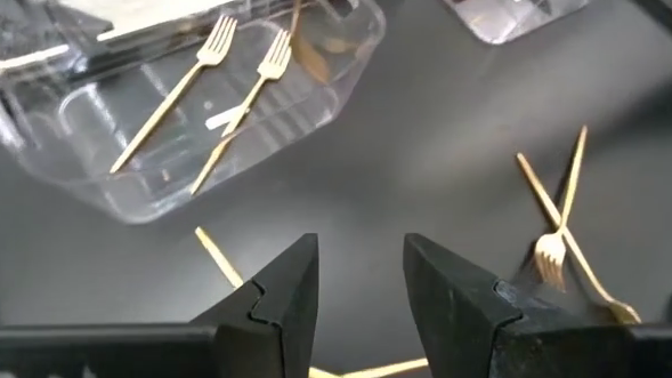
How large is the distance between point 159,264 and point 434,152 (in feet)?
0.886

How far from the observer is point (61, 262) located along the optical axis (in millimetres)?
272

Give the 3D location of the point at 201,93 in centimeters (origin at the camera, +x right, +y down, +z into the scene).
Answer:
(-12.8, -9.1, 34.7)

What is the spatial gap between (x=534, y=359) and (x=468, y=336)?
19mm

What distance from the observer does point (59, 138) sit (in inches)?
12.08

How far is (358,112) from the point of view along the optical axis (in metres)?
0.377

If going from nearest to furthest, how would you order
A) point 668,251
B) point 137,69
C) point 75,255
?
point 75,255, point 137,69, point 668,251

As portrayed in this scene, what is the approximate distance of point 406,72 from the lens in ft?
1.348

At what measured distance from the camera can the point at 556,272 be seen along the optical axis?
1.105 ft

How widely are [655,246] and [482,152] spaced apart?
19.7cm

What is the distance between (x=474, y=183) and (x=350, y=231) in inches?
5.43

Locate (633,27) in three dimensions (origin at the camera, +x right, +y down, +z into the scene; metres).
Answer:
(0.419, -0.227, 0.521)

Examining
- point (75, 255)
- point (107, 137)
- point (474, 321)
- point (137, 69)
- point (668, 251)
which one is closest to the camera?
point (474, 321)

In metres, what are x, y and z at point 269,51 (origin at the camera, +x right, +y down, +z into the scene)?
(-0.069, -0.142, 0.381)

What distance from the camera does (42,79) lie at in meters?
0.314

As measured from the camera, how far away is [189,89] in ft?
1.135

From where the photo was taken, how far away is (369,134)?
0.368 m

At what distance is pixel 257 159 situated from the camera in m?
0.334

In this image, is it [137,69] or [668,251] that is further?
[668,251]

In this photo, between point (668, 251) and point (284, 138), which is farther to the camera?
point (668, 251)

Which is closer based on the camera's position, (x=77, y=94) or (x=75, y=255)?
(x=75, y=255)

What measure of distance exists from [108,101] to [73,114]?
3.1cm

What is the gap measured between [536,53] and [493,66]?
74 millimetres
